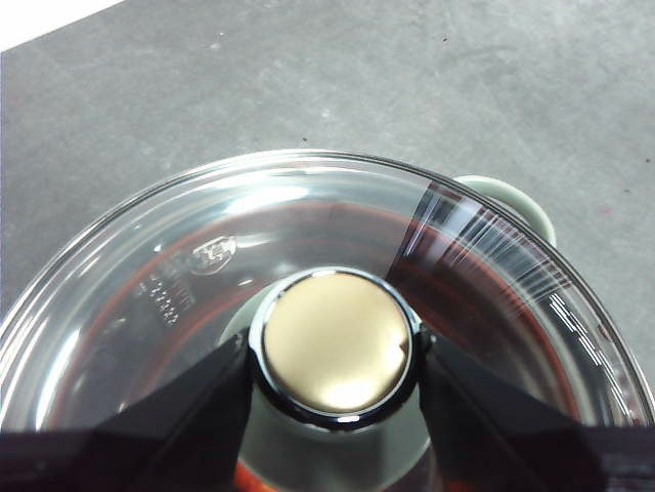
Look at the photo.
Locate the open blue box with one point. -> I don't see any open blue box in this image.
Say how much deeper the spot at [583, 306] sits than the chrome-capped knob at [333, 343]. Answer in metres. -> It's 0.066 metres farther away.
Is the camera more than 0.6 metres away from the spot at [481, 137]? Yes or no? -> No
